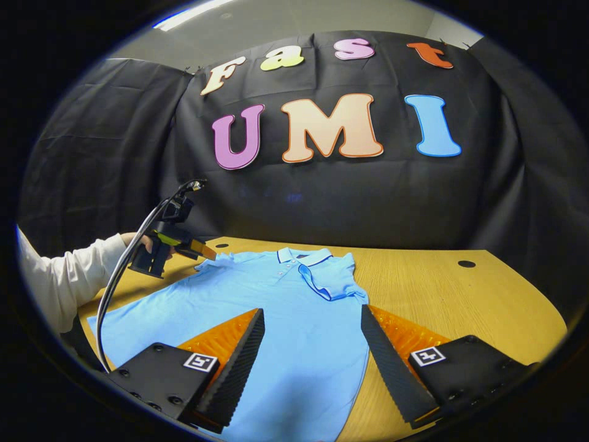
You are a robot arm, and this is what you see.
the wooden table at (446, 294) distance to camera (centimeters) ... 27.7
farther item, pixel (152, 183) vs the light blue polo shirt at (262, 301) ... pixel (152, 183)
